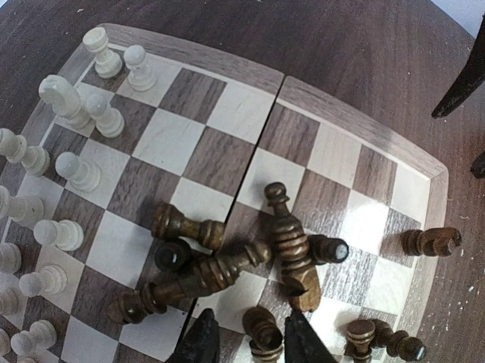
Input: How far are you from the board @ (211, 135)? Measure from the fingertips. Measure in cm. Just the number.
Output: 9.2
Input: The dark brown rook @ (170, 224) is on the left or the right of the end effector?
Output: left
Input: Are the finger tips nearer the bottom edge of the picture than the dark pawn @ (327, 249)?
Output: yes
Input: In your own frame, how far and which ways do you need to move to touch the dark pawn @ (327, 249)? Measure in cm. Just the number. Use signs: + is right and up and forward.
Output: 3.2, 2.1, 2.0
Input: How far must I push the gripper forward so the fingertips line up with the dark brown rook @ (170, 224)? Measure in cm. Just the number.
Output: 2.5
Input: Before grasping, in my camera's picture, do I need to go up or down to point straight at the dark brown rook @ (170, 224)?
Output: up
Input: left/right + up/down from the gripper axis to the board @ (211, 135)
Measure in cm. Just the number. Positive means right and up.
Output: -2.2, 5.8
